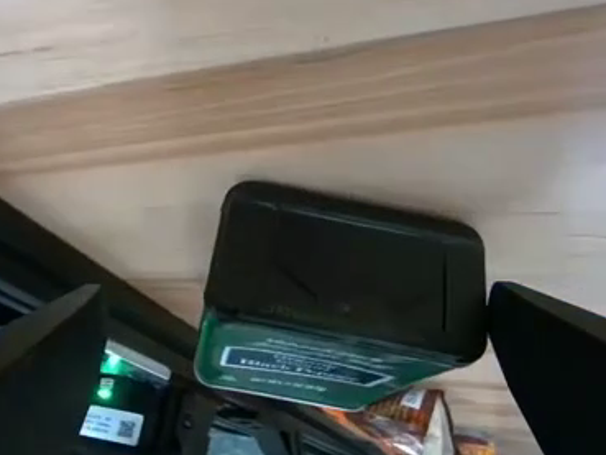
Point (284, 79) vs point (485, 311): is the first one farther from the camera? (Y/N) N
Point (250, 243) vs point (368, 59): is the first one farther from the camera? (Y/N) Y
Point (15, 261) vs point (294, 360): is the first one farther from the camera? (Y/N) Y
Give me the depth of point (220, 319). [cm] Round it. Depth: 11 cm.
Distance of point (250, 243) relative to point (368, 59) (cm)? Round it. Somewhere around 5 cm.
Work out how far point (15, 261) is from point (220, 319). [cm] Round it. Around 8 cm.
